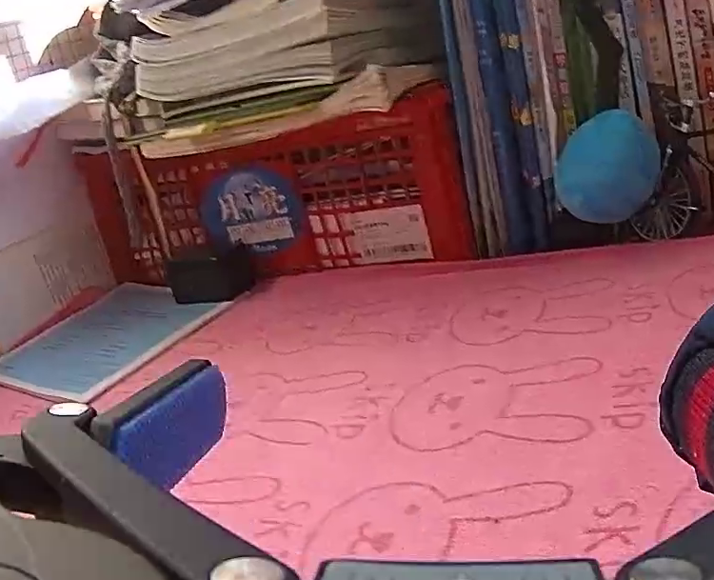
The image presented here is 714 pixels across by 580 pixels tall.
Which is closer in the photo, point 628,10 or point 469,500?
point 469,500

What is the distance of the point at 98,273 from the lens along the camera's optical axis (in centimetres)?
62.9

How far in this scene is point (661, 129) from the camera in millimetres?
445

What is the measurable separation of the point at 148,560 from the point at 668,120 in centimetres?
46.2

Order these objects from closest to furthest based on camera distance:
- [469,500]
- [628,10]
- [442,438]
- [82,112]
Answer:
[469,500] → [442,438] → [628,10] → [82,112]

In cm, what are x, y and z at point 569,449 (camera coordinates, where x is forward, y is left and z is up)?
(28.1, -8.6, -6.7)

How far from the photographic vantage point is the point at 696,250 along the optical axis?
0.423m

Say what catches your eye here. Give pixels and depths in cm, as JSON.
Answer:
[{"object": "blue booklet", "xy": [102, 350], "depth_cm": 50.2}, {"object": "pink rabbit-print mat", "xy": [463, 342], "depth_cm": 39.5}]

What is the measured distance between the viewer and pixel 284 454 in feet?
1.090

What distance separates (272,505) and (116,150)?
1.156 ft

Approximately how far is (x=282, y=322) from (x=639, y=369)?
0.802 ft

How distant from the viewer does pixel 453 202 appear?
478mm

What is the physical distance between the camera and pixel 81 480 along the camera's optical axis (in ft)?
0.262

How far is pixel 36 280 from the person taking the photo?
0.581 m

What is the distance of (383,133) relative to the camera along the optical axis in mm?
470

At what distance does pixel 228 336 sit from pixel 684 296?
11.48 inches

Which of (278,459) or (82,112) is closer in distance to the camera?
(278,459)

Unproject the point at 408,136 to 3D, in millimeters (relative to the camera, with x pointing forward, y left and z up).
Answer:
(466, -34, 102)
